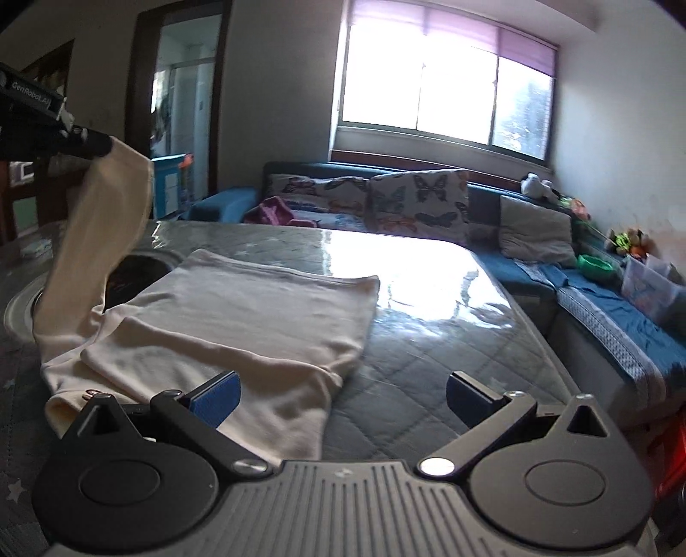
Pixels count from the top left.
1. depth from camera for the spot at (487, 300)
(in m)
0.430m.
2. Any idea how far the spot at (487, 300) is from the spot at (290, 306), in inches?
10.9in.
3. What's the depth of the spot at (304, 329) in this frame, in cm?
31.7cm.
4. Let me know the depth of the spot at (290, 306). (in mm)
357mm.
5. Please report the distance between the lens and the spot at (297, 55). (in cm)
163.2cm.
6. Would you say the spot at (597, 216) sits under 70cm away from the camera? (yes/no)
No.
